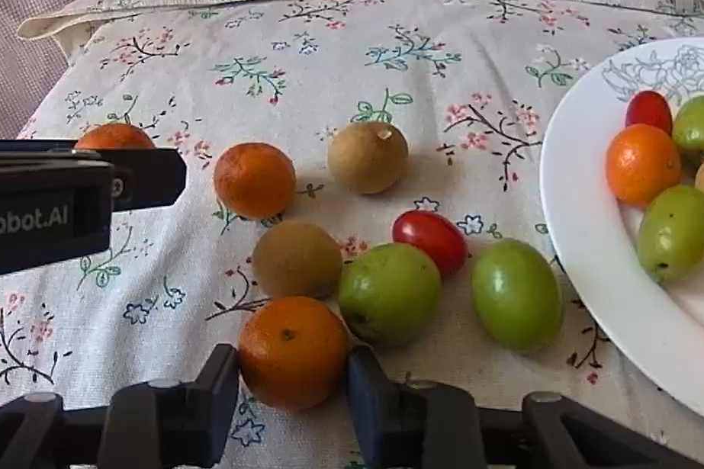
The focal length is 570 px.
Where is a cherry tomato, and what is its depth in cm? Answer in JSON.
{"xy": [426, 230], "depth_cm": 18.1}
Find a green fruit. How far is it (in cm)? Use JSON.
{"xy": [515, 289], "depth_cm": 15.4}
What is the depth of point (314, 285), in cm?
17.9
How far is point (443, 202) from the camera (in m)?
0.208
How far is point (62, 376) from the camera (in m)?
0.193
